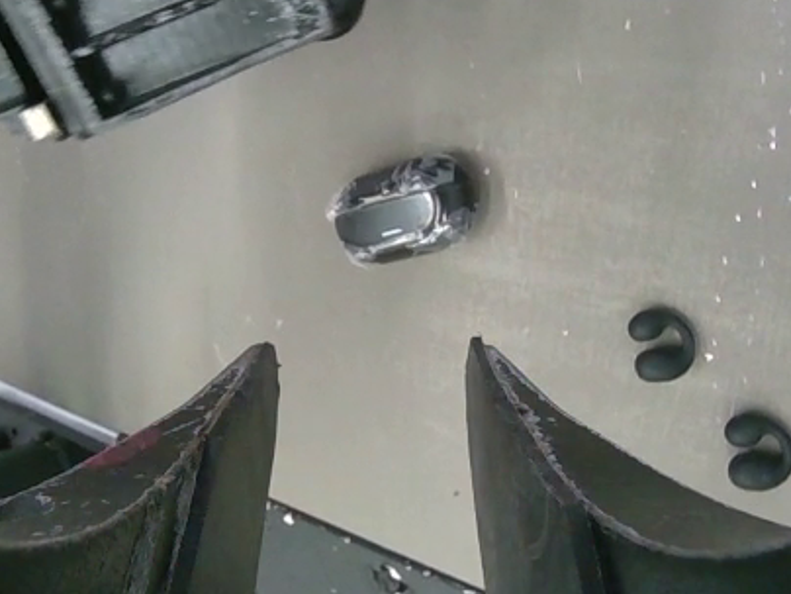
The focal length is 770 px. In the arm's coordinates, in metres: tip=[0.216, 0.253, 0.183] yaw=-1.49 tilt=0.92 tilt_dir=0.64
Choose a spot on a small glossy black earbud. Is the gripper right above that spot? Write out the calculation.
Small glossy black earbud: pixel (672, 359)
Spot straight below the gripper: (633, 266)
Error right in the picture ≈ 0.019 m
Error up in the picture ≈ -0.032 m
Picture right, in the arm's axes = (cos(yaw), sin(yaw)) = (cos(-1.49), sin(-1.49)) = (0.081, -0.997)
Picture up, in the arm's axes = (-sin(yaw), cos(yaw)) = (0.997, 0.081)
Move = error right × picture right + error up × picture up = 0.019 × (0.081, -0.997) + (-0.032) × (0.997, 0.081) = (-0.030, -0.022) m
Goal = tip + move = (0.216, 0.253) + (-0.030, -0.022) = (0.186, 0.231) m
Distance to move = √((-0.030)² + (-0.022)²) = 0.037 m
Lined up (within 0.02 m)? 0.037 ≥ 0.02, so no
